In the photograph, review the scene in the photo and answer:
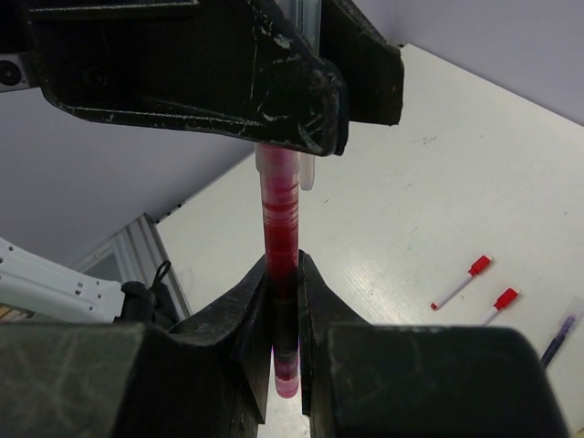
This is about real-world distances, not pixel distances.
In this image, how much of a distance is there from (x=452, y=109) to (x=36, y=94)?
70.7 cm

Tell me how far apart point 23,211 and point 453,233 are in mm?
753

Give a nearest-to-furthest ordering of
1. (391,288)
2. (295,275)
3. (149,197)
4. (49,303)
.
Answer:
1. (295,275)
2. (49,303)
3. (391,288)
4. (149,197)

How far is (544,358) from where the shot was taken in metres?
0.424

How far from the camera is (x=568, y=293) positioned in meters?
0.455

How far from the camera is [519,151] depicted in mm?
581

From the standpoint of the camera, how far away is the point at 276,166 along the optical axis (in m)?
0.086

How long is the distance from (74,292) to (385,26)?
2.655 feet

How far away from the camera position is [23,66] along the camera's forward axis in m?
0.094

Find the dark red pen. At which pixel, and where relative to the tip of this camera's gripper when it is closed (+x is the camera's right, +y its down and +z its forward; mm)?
[281, 228], offset (1, -15, -54)

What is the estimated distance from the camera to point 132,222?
2.599 feet

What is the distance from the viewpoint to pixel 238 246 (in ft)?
2.191

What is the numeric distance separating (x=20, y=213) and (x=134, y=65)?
73.7 centimetres

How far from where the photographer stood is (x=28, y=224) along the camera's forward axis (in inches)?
26.53

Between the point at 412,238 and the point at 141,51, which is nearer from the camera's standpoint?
the point at 141,51

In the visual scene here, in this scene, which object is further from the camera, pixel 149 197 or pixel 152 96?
pixel 149 197

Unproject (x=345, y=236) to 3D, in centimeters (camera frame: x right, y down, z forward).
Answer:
(7.8, 3.4, 60.5)

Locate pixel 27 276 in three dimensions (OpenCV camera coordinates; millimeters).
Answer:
(-301, 67, 394)
